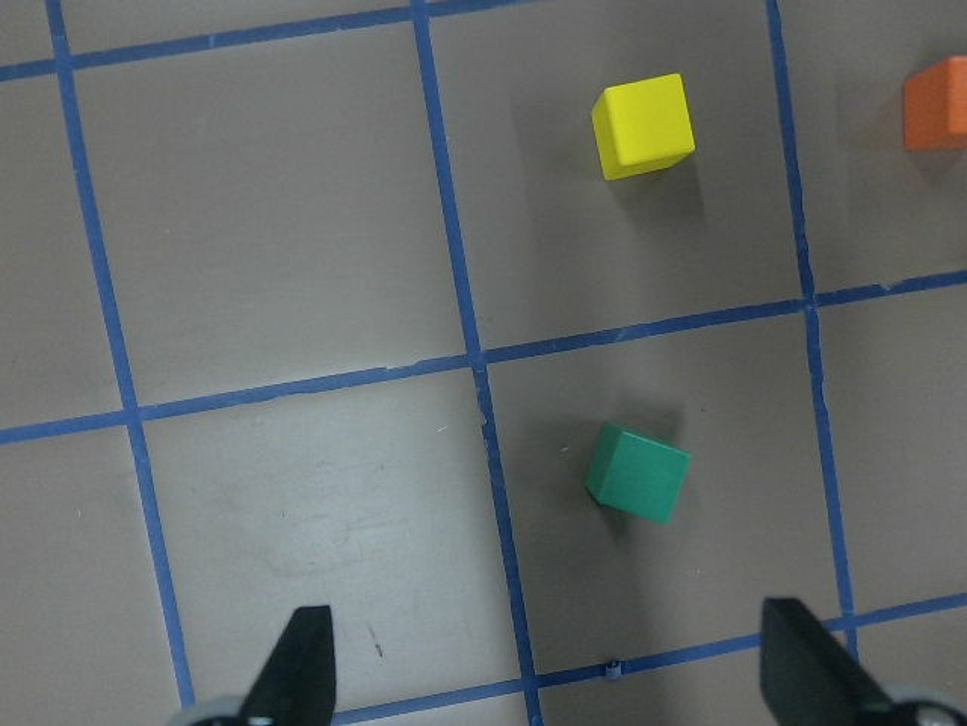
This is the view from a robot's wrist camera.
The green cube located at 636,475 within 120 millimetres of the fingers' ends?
No.
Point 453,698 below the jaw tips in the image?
Yes.
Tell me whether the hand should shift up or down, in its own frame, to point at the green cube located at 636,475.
Down.
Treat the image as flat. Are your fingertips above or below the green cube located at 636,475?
Below.
